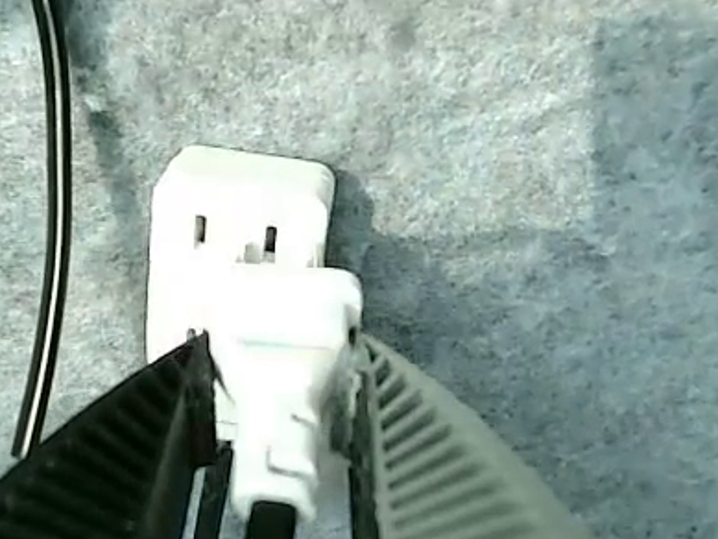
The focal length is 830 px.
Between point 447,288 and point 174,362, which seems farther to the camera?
point 447,288

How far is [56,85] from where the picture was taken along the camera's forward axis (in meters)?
0.139

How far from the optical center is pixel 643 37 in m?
0.148

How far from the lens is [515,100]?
0.152 metres

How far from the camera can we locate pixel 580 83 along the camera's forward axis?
15.1 centimetres

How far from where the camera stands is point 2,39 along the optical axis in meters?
0.140

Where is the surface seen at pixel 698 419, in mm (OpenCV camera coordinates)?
(72, 32, 187)

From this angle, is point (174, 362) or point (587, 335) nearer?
point (174, 362)

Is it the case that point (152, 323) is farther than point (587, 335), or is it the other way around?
point (587, 335)

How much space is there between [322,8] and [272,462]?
76mm

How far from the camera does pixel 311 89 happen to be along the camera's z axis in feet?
0.484

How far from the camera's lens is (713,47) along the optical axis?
15.0cm

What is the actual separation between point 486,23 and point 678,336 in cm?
7.7

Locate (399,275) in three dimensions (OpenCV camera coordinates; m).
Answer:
(0.008, 0.001, 0.166)

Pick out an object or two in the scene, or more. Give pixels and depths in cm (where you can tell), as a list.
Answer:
- grey carpet (571,24): 14.6 cm
- black cable (56,135)
- white outlet socket (240,218): 14.0 cm
- white two-prong plug (285,421): 11.9 cm

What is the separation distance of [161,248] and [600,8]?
8.6 cm

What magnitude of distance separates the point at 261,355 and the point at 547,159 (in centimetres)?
6.8

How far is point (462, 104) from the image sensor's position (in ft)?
0.496
